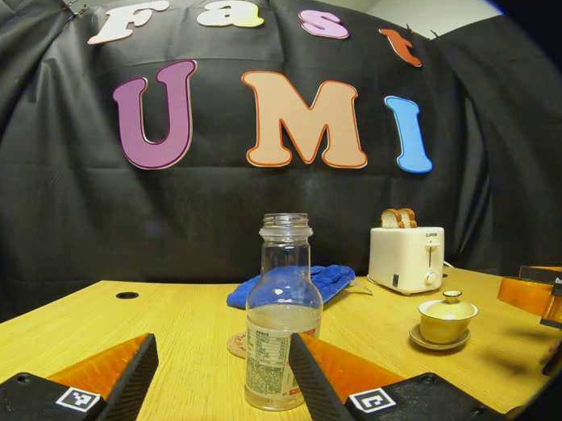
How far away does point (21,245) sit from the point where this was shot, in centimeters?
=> About 41.6 centimeters.
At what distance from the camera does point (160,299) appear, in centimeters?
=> About 46.4 centimeters from the camera.
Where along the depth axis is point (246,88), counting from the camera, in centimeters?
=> Looks like 61.6 centimeters.
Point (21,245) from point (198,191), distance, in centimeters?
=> approx 53.2 centimeters
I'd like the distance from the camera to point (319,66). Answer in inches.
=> 26.6 inches from the camera.
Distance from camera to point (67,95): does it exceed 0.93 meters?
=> no
